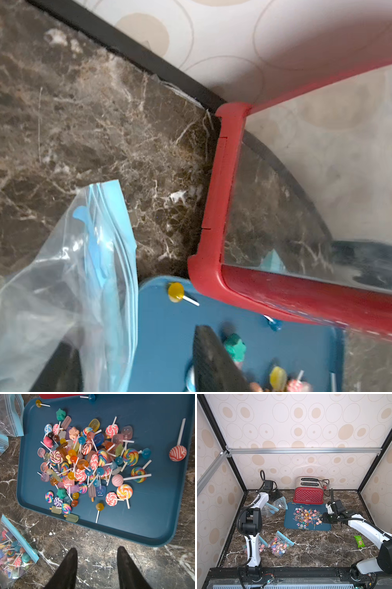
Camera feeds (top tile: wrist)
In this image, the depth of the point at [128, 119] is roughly 215 millimetres.
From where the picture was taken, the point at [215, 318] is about 267 millimetres away.
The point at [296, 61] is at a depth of 270 millimetres.
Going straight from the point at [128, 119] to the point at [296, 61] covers 167 millimetres.
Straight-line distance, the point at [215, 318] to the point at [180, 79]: 221 millimetres.
